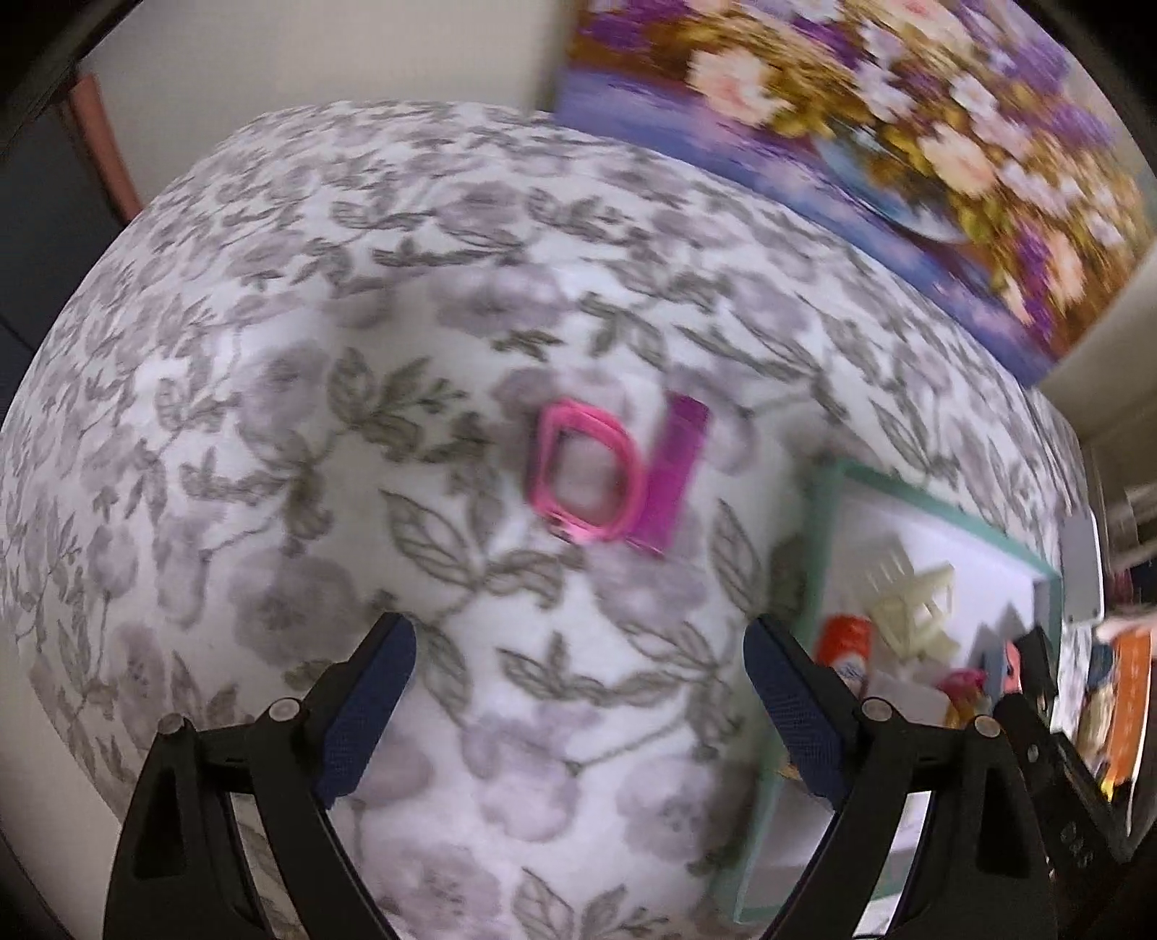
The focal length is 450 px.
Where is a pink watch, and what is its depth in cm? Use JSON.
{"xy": [564, 416], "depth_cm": 20.2}
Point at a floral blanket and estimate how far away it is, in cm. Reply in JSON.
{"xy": [267, 429], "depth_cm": 19.6}
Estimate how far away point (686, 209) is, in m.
0.283
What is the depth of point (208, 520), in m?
0.177
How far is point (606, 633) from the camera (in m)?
0.186
